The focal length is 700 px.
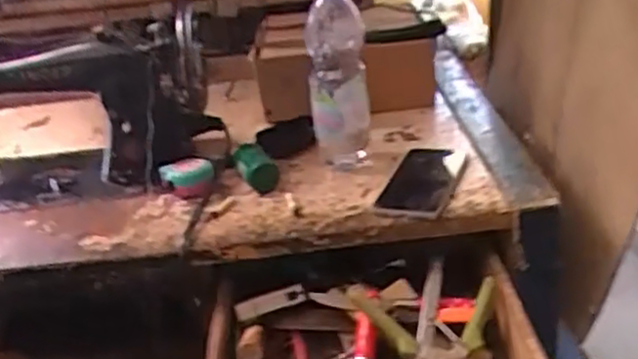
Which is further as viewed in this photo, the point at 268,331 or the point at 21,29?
the point at 21,29

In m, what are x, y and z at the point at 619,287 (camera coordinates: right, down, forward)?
(0.484, 0.174, 1.119)

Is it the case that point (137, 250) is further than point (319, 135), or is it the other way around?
point (319, 135)

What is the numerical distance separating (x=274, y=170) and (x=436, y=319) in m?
0.268

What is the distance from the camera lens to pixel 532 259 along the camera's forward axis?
770 mm

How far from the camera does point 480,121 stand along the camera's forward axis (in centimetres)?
96.9

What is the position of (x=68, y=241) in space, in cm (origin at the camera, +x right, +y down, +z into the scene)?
(-27.2, 6.8, 76.9)

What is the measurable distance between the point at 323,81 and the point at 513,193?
0.249 metres

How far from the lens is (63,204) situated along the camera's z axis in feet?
2.806

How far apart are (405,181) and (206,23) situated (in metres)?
0.558

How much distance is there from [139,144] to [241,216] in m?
0.158

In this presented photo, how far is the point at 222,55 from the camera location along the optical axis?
1.223 metres

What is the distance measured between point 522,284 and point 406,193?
0.173 meters

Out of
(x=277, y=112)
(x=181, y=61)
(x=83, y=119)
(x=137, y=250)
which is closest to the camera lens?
(x=137, y=250)

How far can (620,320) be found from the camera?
108.8 cm

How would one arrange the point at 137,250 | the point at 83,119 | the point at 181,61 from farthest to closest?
1. the point at 83,119
2. the point at 181,61
3. the point at 137,250

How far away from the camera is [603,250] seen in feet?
2.478

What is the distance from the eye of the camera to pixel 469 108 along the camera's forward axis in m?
1.008

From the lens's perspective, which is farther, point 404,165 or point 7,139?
point 7,139

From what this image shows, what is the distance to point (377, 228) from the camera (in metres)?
0.737

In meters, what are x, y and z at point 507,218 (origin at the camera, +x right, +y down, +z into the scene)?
(0.201, 0.041, 0.746)

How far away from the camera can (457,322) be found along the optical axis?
719 mm

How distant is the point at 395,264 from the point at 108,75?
1.295 feet
